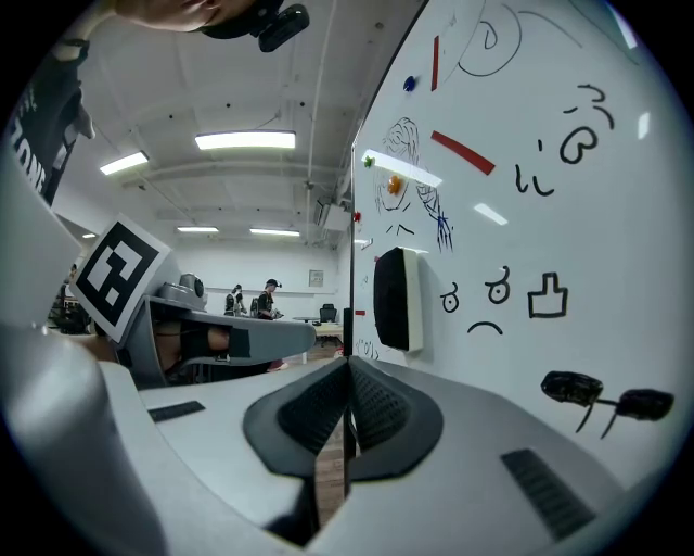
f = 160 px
Quick one: depth of the spot at pixel 308,409? Answer in a sentence. Answer: I'd estimate 2.6 inches.
If you measured straight from the spot at pixel 308,409 to the spot at pixel 473,188 with a ruler, what would you get? Tell me briefly. Answer: Somewhere around 7.6 inches.
7.4 inches — is the spot at pixel 459,216 closer than that to the camera? Yes or no? Answer: yes
